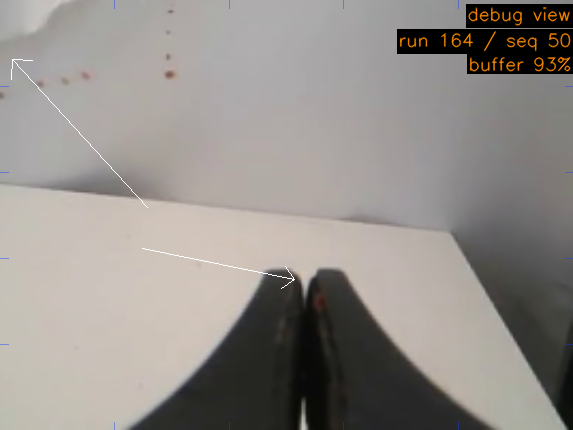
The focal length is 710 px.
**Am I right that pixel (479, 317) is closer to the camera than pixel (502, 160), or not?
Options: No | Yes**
Yes

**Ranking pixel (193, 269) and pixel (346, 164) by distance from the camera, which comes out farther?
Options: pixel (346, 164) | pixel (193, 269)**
pixel (346, 164)

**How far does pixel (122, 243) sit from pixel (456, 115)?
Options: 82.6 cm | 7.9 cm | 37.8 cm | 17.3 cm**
37.8 cm

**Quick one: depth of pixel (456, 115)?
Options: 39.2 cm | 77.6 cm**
77.6 cm

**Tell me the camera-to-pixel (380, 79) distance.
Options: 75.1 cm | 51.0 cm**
75.1 cm

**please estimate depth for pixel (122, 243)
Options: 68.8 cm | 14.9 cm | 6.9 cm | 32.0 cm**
68.8 cm

